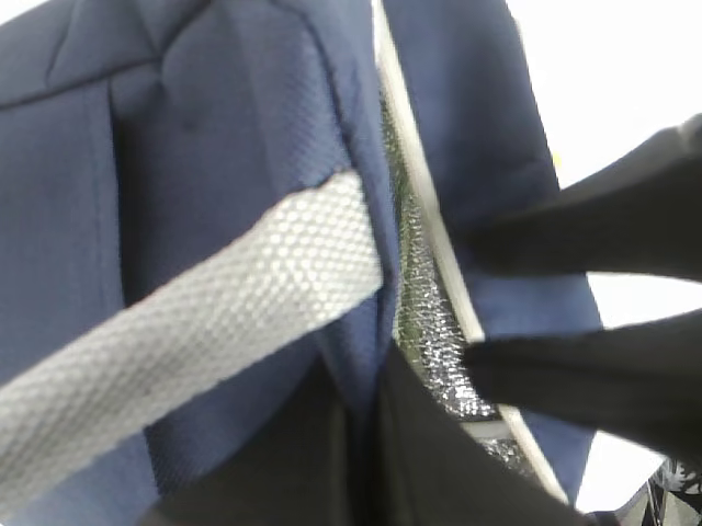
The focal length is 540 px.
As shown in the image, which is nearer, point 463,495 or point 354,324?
point 463,495

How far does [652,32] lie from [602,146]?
13.9cm

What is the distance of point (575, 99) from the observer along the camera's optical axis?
424 millimetres

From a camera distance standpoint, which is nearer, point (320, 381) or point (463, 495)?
point (463, 495)

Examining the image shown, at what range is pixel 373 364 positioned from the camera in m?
0.099

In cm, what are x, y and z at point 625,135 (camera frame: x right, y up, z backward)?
(22.9, 9.1, -45.3)

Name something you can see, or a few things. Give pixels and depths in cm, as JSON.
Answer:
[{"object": "grey handle", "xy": [219, 318], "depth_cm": 8.8}]

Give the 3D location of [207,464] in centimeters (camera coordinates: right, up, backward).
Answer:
(-3.1, -4.7, -11.7)

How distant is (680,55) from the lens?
0.510 m

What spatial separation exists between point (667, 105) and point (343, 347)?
0.512 metres

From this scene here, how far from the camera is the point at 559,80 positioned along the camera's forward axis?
1.368 ft

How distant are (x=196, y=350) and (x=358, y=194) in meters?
0.038

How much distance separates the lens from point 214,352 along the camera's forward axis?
0.089m

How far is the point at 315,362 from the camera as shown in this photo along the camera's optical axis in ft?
0.337

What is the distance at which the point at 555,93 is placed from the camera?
0.413 meters

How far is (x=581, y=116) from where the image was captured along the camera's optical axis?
42.6 centimetres

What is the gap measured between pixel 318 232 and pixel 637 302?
0.425 m
